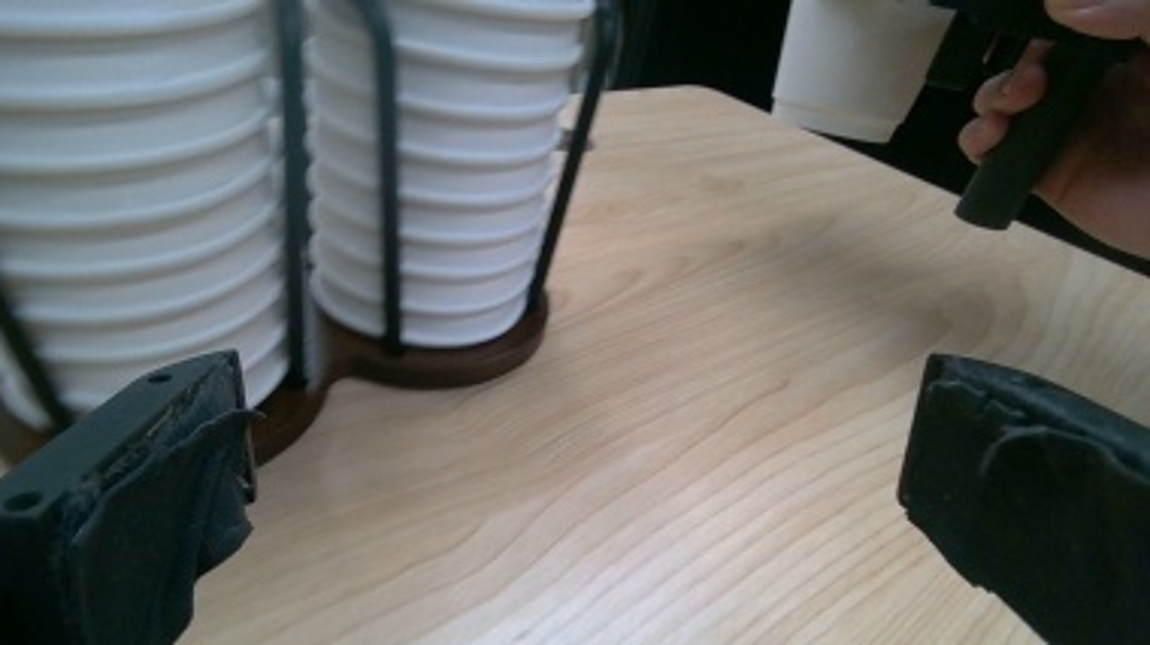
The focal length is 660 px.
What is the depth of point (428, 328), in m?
0.237
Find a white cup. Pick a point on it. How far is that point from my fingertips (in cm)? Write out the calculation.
Where the fingertips would meet: at (563, 406), depth: about 11.4 cm
White cup: at (857, 52), depth: about 29.4 cm
Ahead = object depth - fingertip depth = 29.4 - 11.4 = 18.0 cm
Right of the fingertips: about 14.9 cm
Down from the fingertips: about -14.8 cm
Straight-line distance = sqrt(ahead^2 + right^2 + down^2) = sqrt(18.0^2 + 14.9^2 + (-14.8)^2) = 27.7 cm
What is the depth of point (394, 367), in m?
0.235
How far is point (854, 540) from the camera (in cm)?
21.3
